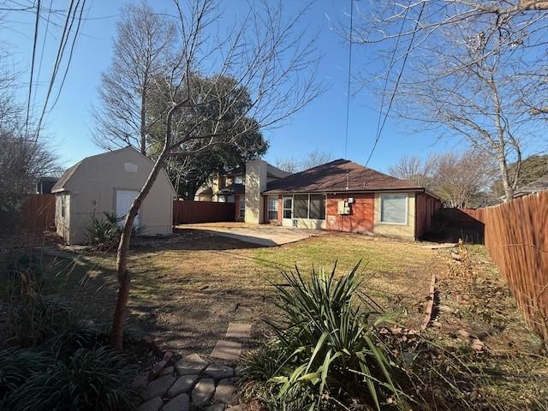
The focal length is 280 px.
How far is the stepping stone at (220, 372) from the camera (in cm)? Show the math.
Edges: (204, 371), (233, 372)
Actual span ≈ 27.3 cm
Span in the image = sqrt((233 - 204)^2 + (372 - 371)^2) = 29 px
Distance = focal length * actual span / span in the image = 280 * 27.3 / 29 = 263.6 cm
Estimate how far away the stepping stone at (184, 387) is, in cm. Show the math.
Edges: (170, 397), (193, 374)
Actual span ≈ 27.5 cm
Span in the image = sqrt((193 - 170)^2 + (397 - 374)^2) = 33 px
Distance = focal length * actual span / span in the image = 280 * 27.5 / 33 = 233.3 cm
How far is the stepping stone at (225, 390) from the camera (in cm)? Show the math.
Edges: (225, 378), (225, 403)
Actual span ≈ 20.6 cm
Span in the image = 403 - 378 = 25 px
Distance = focal length * actual span / span in the image = 280 * 20.6 / 25 = 230.7 cm
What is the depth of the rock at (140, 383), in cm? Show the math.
Edges: (140, 374), (140, 389)
Actual span ≈ 13.4 cm
Span in the image = 389 - 374 = 15 px
Distance = focal length * actual span / span in the image = 280 * 13.4 / 15 = 250.1 cm
